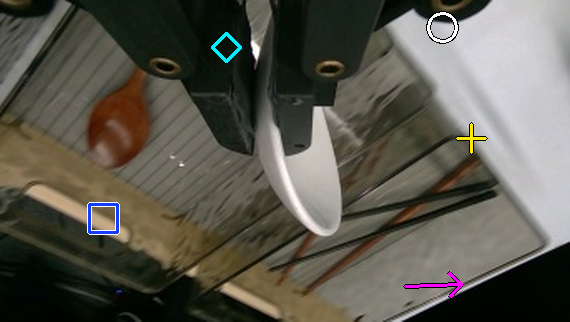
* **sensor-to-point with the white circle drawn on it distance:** 24 cm
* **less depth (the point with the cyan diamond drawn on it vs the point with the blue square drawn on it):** the point with the cyan diamond drawn on it
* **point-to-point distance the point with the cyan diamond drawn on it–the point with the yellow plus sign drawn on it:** 28 cm
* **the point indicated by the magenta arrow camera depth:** 31 cm
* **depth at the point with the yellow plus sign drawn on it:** 30 cm
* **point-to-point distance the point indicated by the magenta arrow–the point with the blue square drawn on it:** 31 cm
